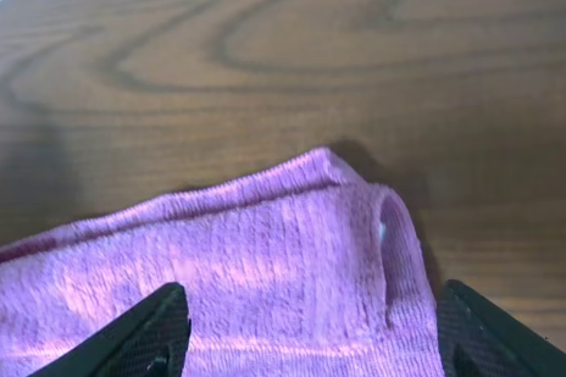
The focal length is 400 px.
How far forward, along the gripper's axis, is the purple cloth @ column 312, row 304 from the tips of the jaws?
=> The purple cloth @ column 312, row 304 is 5.9 centimeters ahead.
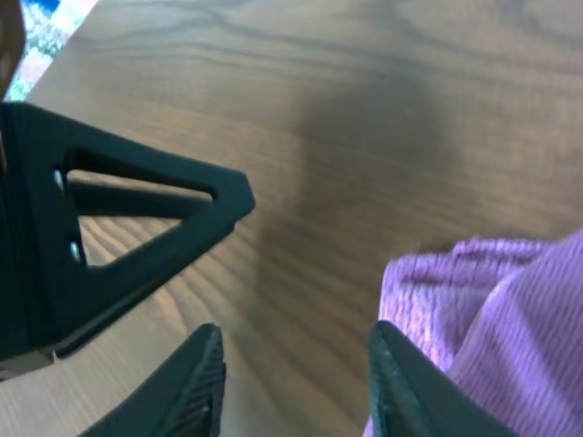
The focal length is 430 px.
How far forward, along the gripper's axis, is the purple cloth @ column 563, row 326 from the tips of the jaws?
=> The purple cloth @ column 563, row 326 is 3.0 centimeters ahead.
